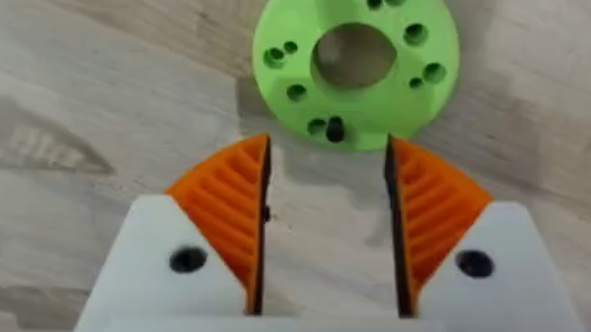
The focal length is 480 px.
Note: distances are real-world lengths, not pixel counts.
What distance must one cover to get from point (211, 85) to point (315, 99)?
57 millimetres

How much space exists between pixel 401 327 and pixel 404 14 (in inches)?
5.01

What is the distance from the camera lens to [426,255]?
0.149 metres

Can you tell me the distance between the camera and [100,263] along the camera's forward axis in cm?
31.4

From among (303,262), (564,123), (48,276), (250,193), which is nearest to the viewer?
(250,193)

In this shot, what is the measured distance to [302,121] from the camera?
22.0 centimetres

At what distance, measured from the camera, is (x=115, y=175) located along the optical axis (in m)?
0.274

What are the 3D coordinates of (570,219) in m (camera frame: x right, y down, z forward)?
(0.151, 0.029, 0.255)

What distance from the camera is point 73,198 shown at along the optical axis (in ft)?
0.941

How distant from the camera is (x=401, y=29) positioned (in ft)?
0.627

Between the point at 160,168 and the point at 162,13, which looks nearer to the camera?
the point at 162,13

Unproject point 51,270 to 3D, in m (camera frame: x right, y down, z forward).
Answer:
(-0.158, 0.067, 0.322)

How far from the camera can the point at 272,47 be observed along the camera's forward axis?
0.210 m

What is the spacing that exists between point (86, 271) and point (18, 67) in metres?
0.139

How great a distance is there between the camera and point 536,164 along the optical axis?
0.786 feet

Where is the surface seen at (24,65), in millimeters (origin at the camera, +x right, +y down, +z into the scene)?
(-135, -50, 243)

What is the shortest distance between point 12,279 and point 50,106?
0.473 ft

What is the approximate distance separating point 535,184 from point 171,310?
200 millimetres

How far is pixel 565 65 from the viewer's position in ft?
0.693

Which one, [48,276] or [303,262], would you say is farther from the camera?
[48,276]

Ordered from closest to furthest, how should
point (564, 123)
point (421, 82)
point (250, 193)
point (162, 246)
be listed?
1. point (162, 246)
2. point (250, 193)
3. point (421, 82)
4. point (564, 123)

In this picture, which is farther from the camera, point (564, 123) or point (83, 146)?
point (83, 146)

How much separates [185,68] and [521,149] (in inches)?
6.81
